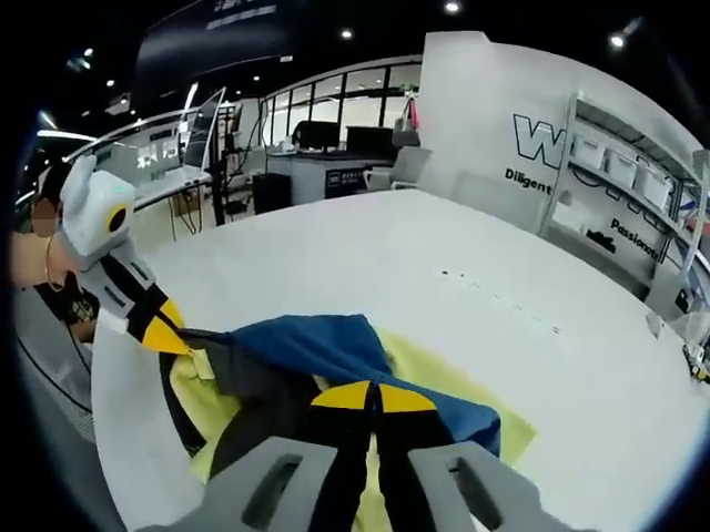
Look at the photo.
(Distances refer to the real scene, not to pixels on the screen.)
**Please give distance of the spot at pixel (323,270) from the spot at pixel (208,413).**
27.2 cm.

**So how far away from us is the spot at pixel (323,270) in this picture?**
37.2 cm.

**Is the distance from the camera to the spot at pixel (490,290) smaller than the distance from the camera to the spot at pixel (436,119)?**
Yep.

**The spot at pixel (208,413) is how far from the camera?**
14.2 cm.

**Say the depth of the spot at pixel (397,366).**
21.3 cm.

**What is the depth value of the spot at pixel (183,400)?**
14.2 cm.

